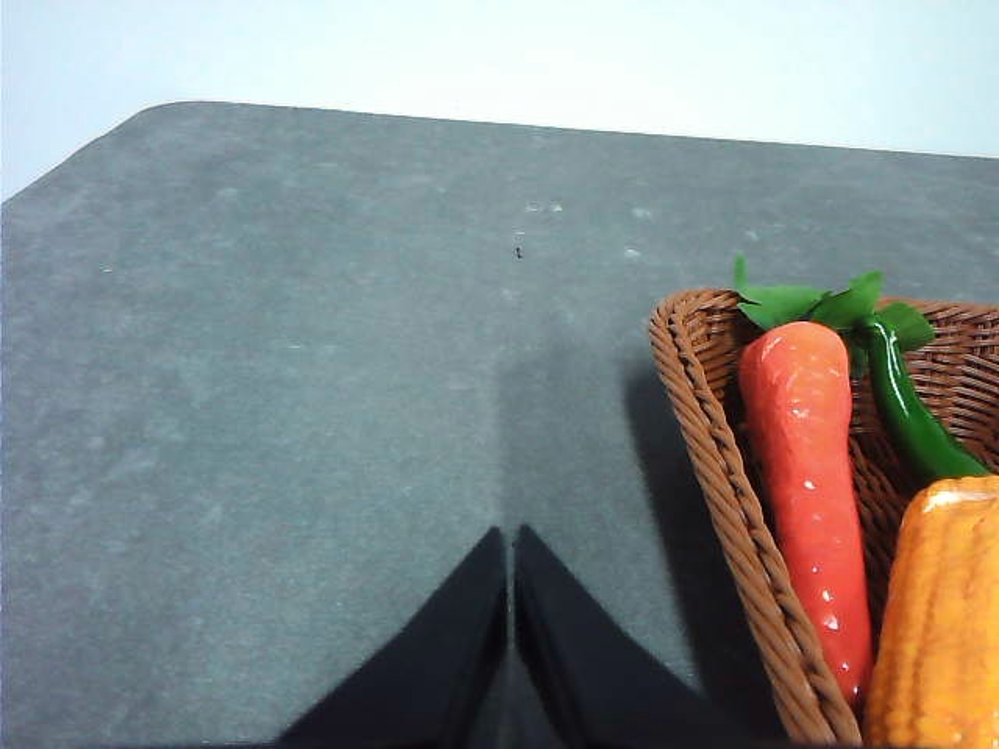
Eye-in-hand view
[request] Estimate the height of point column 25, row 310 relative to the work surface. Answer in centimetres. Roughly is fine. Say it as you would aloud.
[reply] Zero centimetres
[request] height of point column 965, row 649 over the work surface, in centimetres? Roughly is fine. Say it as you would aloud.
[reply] Six centimetres
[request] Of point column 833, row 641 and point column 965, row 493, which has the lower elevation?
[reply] Point column 833, row 641
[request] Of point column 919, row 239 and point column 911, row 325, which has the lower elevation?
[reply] Point column 919, row 239
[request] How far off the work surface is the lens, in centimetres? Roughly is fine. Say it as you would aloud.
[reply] Twenty-one centimetres
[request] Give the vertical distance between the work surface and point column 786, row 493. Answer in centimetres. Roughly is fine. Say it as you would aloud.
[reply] Four centimetres
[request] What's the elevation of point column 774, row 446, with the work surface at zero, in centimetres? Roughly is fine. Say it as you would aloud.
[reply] Five centimetres
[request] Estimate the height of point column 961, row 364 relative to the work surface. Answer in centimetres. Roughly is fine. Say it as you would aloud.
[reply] Four centimetres
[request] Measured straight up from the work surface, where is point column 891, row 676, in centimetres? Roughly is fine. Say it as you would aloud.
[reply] Five centimetres
